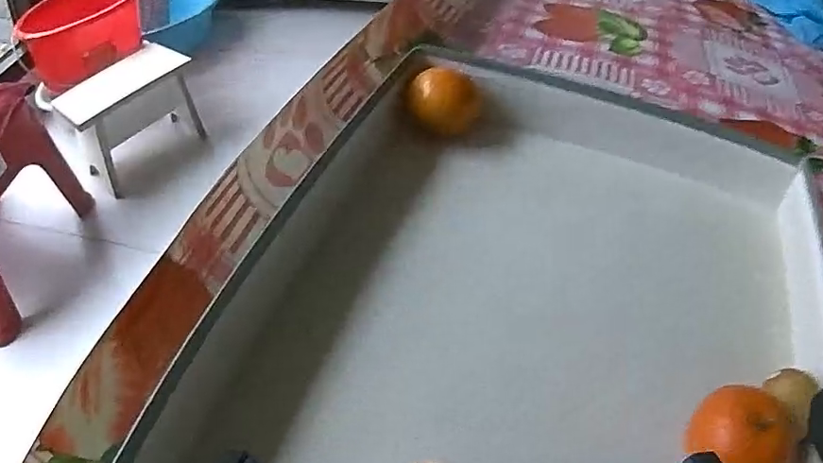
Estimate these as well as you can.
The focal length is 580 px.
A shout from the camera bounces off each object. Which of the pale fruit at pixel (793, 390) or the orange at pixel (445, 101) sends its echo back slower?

the orange

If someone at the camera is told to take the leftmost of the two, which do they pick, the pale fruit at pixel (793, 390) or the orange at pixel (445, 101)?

the orange

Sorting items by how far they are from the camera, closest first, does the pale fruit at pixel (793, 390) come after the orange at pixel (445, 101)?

no

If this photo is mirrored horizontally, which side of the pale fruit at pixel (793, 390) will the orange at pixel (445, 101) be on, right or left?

right

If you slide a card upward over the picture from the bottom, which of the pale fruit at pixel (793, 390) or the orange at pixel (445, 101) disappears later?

the orange

